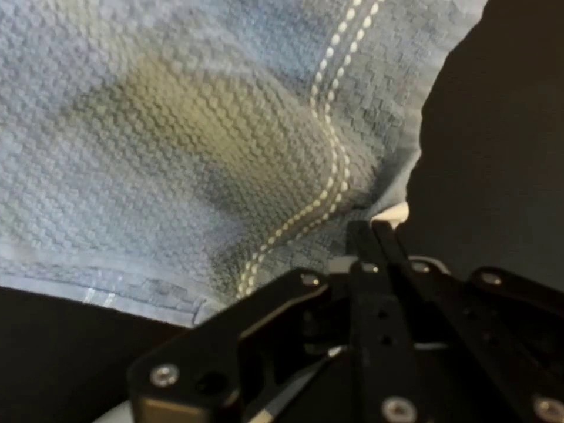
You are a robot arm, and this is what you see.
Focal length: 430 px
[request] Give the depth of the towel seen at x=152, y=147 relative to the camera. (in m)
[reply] 0.172 m, roughly.
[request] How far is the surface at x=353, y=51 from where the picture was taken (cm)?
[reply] 17.7 cm.
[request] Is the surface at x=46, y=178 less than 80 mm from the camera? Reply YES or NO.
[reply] NO
